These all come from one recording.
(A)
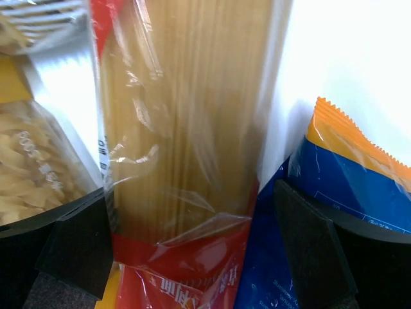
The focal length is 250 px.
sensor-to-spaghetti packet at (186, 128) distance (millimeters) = 91
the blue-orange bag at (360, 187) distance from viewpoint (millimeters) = 108
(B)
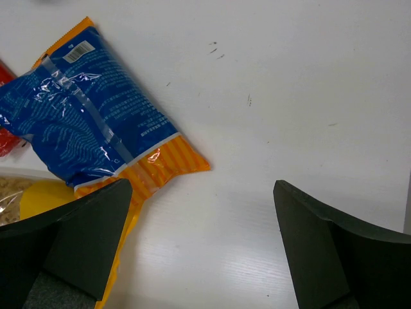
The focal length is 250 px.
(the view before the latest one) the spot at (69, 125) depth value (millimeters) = 137
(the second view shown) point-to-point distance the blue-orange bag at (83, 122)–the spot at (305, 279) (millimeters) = 296
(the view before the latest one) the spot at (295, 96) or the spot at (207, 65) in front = spot at (207, 65)
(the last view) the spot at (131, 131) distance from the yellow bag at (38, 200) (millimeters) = 158
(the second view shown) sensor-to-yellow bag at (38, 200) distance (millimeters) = 324
